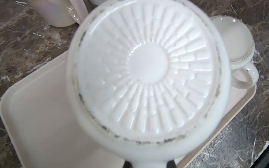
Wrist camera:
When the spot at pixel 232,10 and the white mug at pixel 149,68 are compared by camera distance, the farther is the spot at pixel 232,10.
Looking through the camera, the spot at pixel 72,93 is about 0.067 meters away.
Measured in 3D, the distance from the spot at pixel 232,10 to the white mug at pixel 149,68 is 0.339 meters.
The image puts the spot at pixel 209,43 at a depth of 0.068 meters.
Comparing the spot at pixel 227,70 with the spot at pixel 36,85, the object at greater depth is the spot at pixel 36,85.
